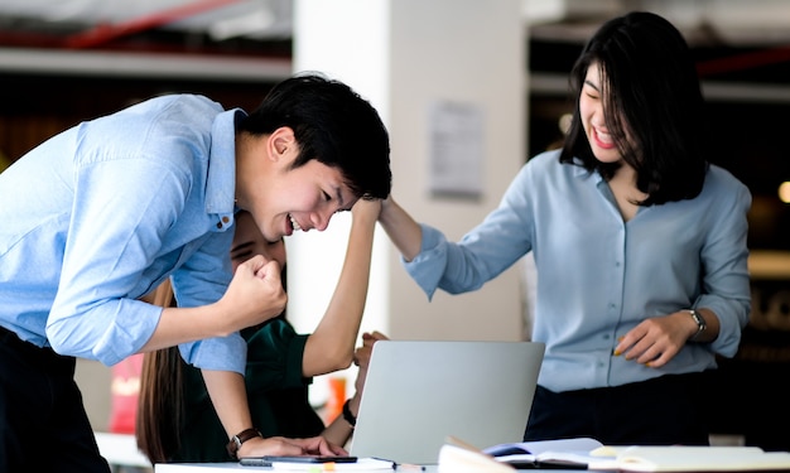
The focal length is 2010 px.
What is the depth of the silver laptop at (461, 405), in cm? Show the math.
Edge pixels: (360, 401), (531, 404)
Actual size ≈ 23.9 cm
Apparent size = sqrt((531 - 360)^2 + (404 - 401)^2) = 171 px
Depth = focal length * actual size / apparent size = 2010 * 23.9 / 171 = 280.9 cm
